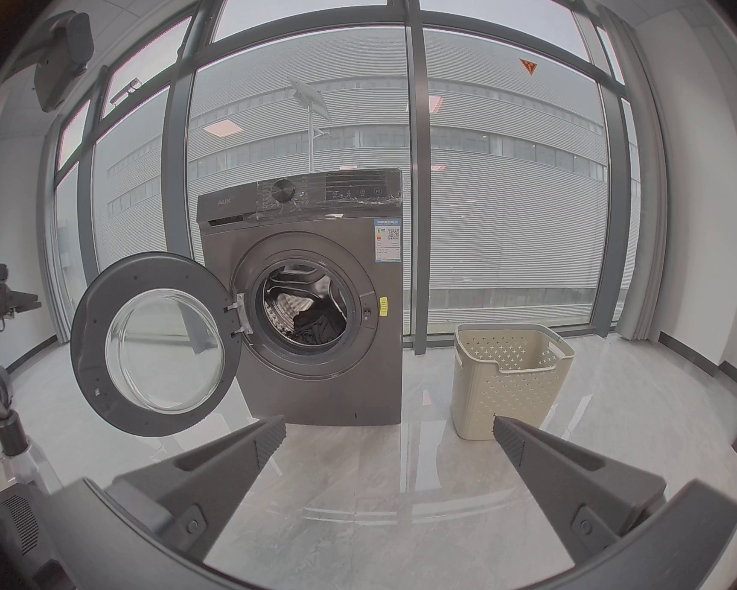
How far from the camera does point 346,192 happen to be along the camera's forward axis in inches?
20.01

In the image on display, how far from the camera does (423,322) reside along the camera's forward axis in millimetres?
1148

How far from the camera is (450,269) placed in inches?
46.41

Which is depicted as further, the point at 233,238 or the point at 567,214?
the point at 567,214

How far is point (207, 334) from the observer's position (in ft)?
1.67

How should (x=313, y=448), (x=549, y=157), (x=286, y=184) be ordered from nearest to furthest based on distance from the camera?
(x=286, y=184)
(x=313, y=448)
(x=549, y=157)

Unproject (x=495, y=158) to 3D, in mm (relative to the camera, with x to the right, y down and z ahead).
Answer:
(675, -755, 986)

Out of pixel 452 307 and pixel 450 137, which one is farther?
pixel 452 307

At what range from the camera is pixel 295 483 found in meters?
0.52

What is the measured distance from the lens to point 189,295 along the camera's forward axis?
1.513ft

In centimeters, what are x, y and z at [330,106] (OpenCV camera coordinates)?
(-21.9, -101.8, 98.3)

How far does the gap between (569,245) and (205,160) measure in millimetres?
2355

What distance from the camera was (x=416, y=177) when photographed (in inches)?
38.07

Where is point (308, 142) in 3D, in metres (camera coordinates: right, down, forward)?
(-0.331, -0.817, 1.047)

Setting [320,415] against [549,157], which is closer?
[320,415]

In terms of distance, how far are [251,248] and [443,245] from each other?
93.1cm

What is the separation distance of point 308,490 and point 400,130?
61.61 inches

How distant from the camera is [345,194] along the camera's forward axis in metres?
0.51

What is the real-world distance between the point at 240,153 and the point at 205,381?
1227 millimetres

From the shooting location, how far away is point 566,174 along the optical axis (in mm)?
966

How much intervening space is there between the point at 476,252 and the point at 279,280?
1.02 metres

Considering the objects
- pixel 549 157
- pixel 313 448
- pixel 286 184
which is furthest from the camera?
pixel 549 157

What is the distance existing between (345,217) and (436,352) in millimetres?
957
